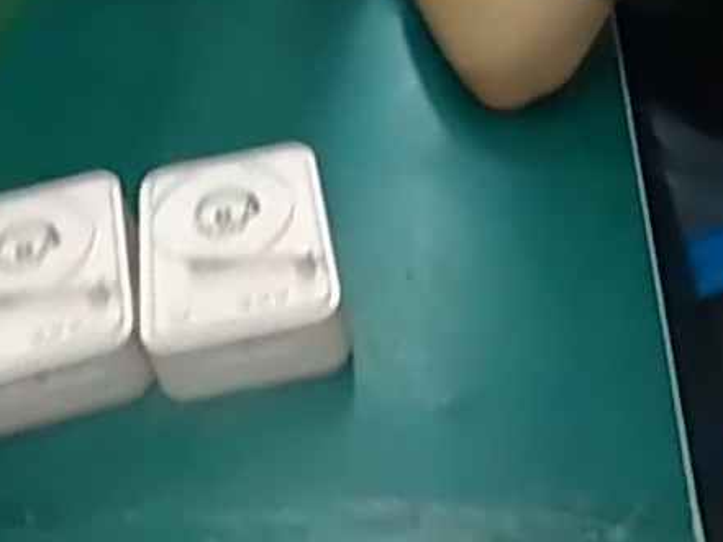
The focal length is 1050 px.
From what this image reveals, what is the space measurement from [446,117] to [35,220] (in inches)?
9.81

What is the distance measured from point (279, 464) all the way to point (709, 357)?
0.806 meters

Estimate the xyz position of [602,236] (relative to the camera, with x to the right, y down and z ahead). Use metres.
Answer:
(0.127, -0.019, 0.553)

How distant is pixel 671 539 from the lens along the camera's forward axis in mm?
447

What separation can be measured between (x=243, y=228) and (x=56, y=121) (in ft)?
1.178

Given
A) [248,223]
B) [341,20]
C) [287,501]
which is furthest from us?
[341,20]

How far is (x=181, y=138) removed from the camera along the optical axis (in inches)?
32.77

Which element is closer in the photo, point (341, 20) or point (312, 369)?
point (312, 369)

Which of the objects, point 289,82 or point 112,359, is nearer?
point 112,359

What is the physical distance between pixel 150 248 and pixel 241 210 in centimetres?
5.1

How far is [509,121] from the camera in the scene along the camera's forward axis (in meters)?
0.627

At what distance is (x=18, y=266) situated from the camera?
21.33 inches

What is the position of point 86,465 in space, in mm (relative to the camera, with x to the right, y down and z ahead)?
(-131, 92, 507)

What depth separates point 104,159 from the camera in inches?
33.25

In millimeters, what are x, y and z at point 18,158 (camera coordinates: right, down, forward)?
(-276, -92, 842)

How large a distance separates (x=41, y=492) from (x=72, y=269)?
107 millimetres

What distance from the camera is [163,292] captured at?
1.671 feet

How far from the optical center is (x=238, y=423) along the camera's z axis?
0.511 m

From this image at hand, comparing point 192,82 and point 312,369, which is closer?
point 312,369

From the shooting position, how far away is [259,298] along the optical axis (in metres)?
0.504

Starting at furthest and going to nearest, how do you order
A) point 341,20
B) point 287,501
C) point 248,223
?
point 341,20 > point 248,223 > point 287,501

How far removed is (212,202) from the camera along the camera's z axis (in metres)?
0.549

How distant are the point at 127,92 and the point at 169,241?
0.328 metres
